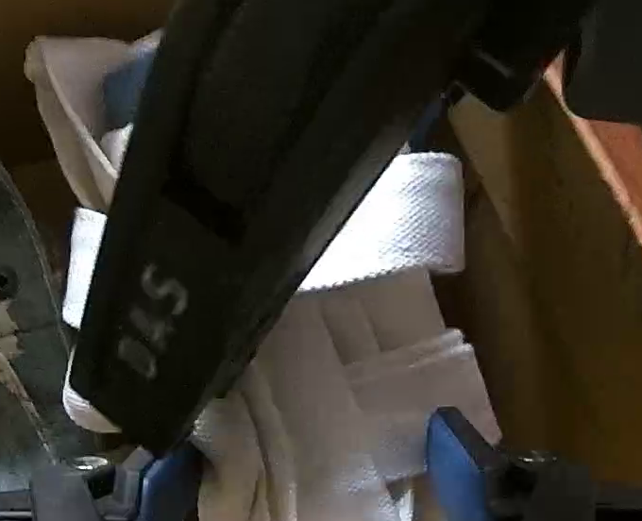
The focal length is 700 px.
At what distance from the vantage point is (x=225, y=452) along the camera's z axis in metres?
0.137

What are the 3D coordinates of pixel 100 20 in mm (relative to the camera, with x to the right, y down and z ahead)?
(-65, -71, 194)

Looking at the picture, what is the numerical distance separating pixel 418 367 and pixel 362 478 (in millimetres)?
26

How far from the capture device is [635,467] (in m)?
0.180

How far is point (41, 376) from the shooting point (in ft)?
0.534

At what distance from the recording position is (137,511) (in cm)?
10.3

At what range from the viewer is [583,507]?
91mm

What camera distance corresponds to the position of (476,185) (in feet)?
0.735

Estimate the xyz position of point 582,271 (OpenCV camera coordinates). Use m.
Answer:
(0.073, 0.003, 0.189)

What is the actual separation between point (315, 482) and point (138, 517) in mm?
43

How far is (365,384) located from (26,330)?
0.279ft

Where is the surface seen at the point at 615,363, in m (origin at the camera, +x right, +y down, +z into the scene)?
(0.082, 0.029, 0.184)

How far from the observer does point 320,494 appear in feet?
0.443

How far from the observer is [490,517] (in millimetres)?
104

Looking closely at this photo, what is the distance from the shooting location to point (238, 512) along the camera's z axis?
136 mm

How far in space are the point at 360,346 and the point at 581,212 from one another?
8.1 centimetres

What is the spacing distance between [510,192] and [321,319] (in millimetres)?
95
